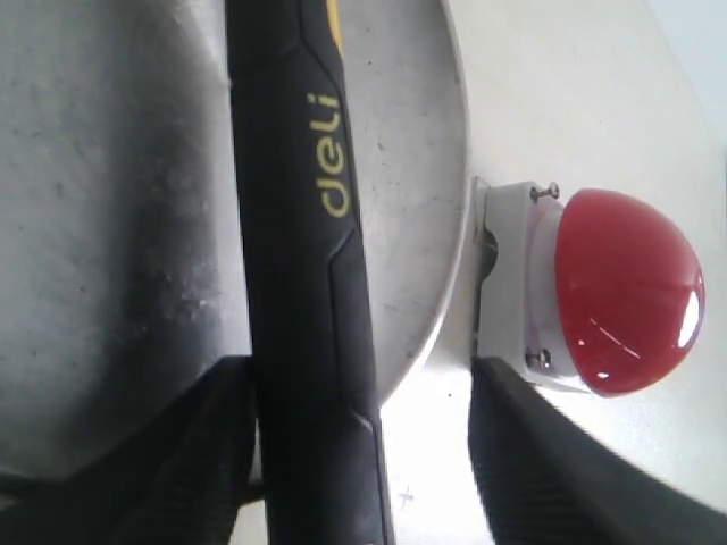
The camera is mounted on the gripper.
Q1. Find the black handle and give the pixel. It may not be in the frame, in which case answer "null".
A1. 301,226

